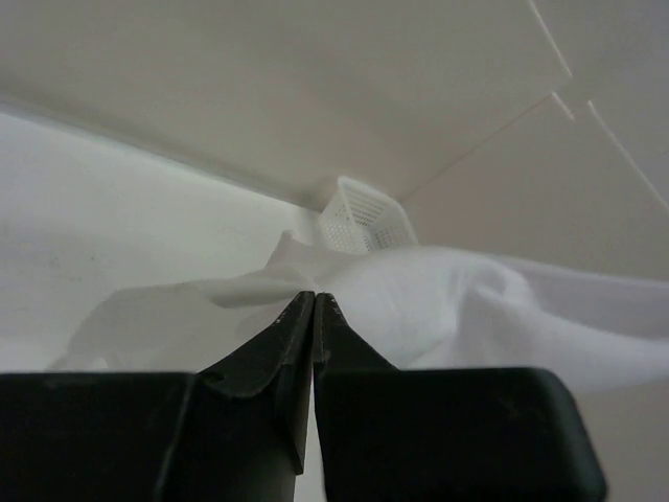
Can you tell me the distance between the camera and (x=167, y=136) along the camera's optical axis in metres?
0.66

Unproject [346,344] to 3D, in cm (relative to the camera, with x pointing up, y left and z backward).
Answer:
(-2.0, -0.5, -9.3)

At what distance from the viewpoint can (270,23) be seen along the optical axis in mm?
537

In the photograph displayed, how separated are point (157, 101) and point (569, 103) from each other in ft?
2.64

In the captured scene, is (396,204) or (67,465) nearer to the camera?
(67,465)

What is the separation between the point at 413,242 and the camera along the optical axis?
0.97m

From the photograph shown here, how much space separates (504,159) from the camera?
0.86 m

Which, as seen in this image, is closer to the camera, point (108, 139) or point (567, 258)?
point (108, 139)

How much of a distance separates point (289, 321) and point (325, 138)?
0.70 metres

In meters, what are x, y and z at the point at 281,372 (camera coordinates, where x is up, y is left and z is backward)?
(-0.022, 0.009, -0.078)

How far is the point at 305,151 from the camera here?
0.78m

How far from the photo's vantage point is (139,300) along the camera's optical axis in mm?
514

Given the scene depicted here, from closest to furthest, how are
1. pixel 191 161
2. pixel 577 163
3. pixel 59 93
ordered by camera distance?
pixel 59 93 < pixel 191 161 < pixel 577 163

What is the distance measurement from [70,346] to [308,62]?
19.34 inches

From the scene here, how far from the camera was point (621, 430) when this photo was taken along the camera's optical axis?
0.63m

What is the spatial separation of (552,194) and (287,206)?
0.53 m

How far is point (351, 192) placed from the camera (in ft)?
2.94

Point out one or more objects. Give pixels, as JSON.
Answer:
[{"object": "white fabric", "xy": [440, 303]}]
